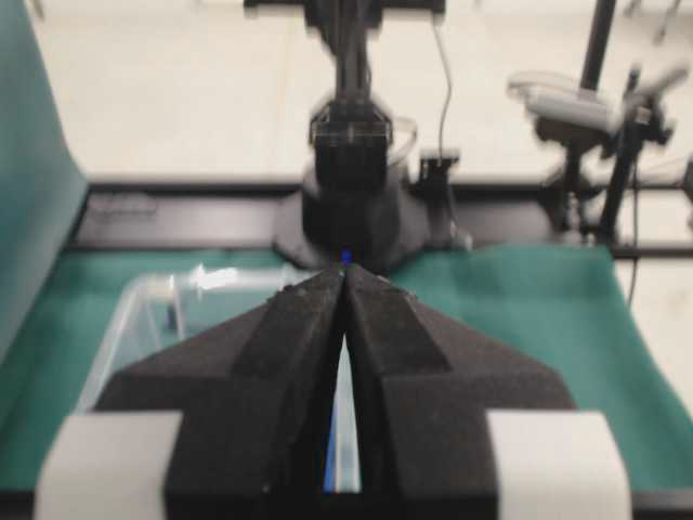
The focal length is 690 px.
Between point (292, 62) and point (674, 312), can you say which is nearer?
point (674, 312)

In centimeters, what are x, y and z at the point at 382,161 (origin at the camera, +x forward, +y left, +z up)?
(76.7, -5.4, 10.4)

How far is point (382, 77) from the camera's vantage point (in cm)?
243.8

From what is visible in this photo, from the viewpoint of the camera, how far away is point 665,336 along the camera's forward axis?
987 millimetres

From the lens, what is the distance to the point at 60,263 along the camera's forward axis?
820mm

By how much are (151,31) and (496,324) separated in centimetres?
227.6

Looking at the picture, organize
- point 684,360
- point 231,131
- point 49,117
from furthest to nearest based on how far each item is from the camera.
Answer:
1. point 231,131
2. point 684,360
3. point 49,117

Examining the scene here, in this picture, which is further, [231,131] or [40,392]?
[231,131]

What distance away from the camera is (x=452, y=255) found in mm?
828

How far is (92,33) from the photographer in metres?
2.605

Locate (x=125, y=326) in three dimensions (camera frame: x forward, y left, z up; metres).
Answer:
(0.516, 0.157, -0.053)

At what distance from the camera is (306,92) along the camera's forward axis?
222.6 cm

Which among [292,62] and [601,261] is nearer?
[601,261]

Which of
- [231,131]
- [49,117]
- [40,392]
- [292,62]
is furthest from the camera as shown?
[292,62]

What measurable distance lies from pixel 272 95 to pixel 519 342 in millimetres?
1655

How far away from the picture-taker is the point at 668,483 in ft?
1.905

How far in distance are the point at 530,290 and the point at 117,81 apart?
1.858 m

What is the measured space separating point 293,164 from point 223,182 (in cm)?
97.3

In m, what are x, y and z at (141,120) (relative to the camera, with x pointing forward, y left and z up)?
(2.044, 0.573, 0.400)

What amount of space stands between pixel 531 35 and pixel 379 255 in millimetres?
2286

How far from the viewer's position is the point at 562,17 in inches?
114.38

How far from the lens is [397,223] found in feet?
2.671

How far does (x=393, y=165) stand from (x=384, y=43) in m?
2.018
